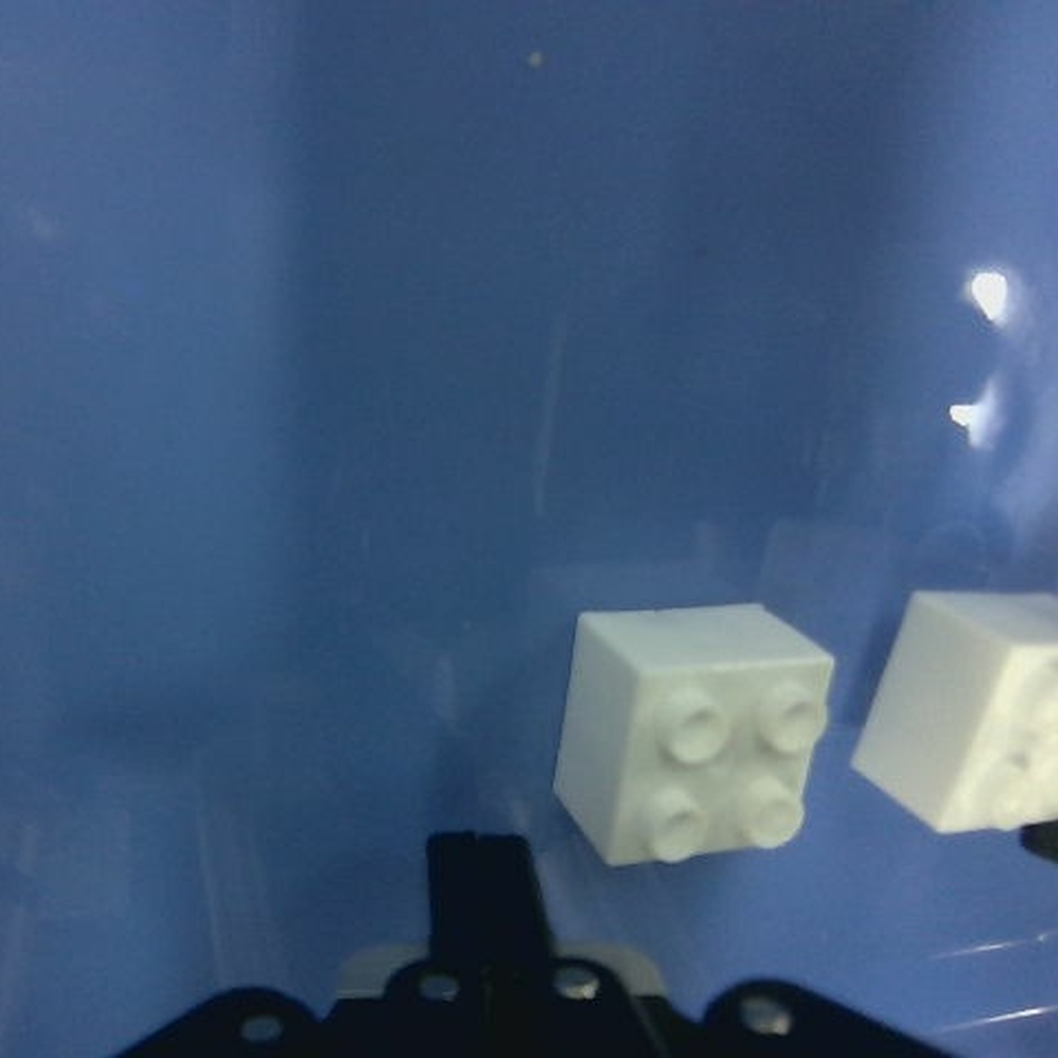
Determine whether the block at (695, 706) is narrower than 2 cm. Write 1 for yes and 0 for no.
0
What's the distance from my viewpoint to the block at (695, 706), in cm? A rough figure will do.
14 cm
